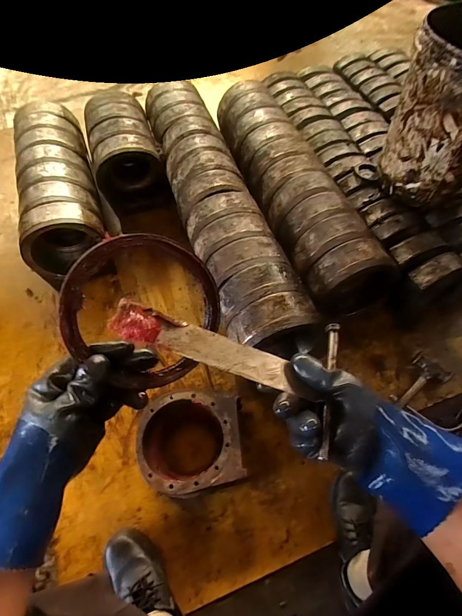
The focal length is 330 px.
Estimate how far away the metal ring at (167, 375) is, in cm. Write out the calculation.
Edge pixels: (58, 311), (220, 311)
Real span ~ 16.4 cm
Span in the image = 220 - 58 = 162 px
Distance = focal length * real span / span in the image = 330 * 16.4 / 162 = 33.4 cm
